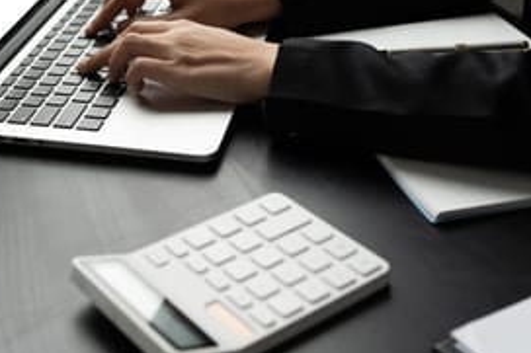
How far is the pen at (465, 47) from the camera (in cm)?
92.1
